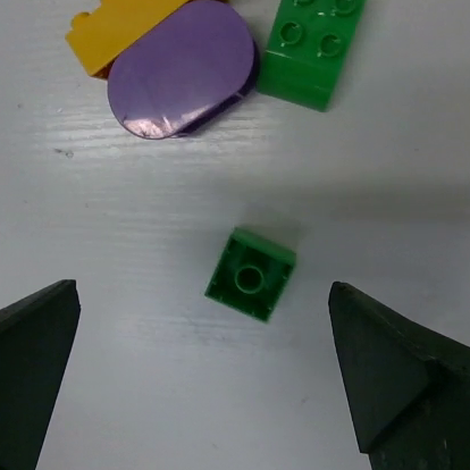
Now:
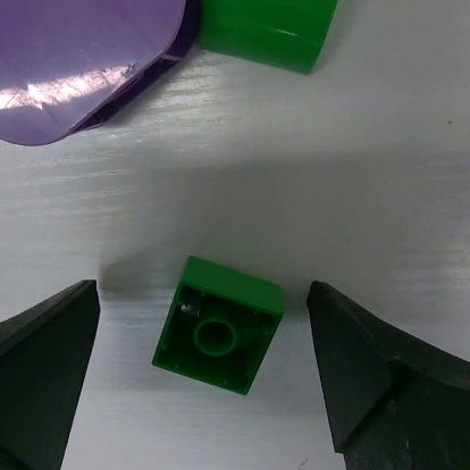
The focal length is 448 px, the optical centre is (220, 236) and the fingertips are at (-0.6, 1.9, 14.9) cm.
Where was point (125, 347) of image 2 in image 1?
[185, 284]
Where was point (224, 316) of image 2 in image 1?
[256, 264]
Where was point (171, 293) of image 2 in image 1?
[220, 251]
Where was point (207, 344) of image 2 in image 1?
[243, 284]
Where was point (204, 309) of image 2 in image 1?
[243, 260]
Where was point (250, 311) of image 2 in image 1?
[274, 261]
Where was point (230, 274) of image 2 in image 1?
[263, 239]
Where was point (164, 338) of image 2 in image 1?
[214, 277]
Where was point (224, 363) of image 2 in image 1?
[253, 299]
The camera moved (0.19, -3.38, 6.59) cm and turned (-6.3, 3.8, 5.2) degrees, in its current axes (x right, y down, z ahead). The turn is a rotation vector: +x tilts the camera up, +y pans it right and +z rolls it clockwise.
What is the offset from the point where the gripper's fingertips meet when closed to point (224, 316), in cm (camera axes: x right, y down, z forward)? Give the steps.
Same point in image 1: (256, 264)
Lens distortion: small
Corrected for the turn = (256, 264) rotated by (6.3, -3.8, -5.2) degrees = (226, 213)
Parallax in y = 213 - 316 = -103 px
Pixels from centre = 213 - 236 = -23 px
Depth = (focal length · move down - pixels from centre · move ahead) / parallax = (448 · (-3.38) - (-23) · 6.59) / (-103) = (-1514.24 - (-151.57)) / (-103) = -1362.67 / (-103) = 13.2 cm
Right of the camera = (x - centre x) · depth / focal length = (224 - 220) · 13.2 / 448 = 0.1 cm
Down from the camera = (y - centre y) · depth / focal length = (316 - 236) · 13.2 / 448 = 2.4 cm
Offset = (right, down, depth) - fingertips = (0.1, 2.4, 13.2) - (-0.6, 1.9, 14.9) = (0.7, 0.5, -1.7) cm
If I closed now, would that point be between the fingertips? maybe
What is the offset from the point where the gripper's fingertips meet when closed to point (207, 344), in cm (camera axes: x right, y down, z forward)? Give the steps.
Same point in image 1: (243, 284)
Lens distortion: small
Corrected for the turn = (243, 284) rotated by (6.3, -3.8, -5.2) degrees = (215, 234)
Parallax in y = 234 - 344 = -110 px
Pixels from centre = 234 - 236 = -2 px
Depth = (focal length · move down - pixels from centre · move ahead) / parallax = (448 · (-3.38) - (-2) · 6.59) / (-110) = (-1514.24 - (-13.18)) / (-110) = -1501.06 / (-110) = 13.6 cm
Right of the camera = (x - centre x) · depth / focal length = (207 - 220) · 13.6 / 448 = -0.4 cm
Down from the camera = (y - centre y) · depth / focal length = (344 - 236) · 13.6 / 448 = 3.3 cm
Offset = (right, down, depth) - fingertips = (-0.4, 3.3, 13.6) - (-0.6, 1.9, 14.9) = (0.2, 1.4, -1.3) cm
If I closed now, would that point be between the fingertips? yes
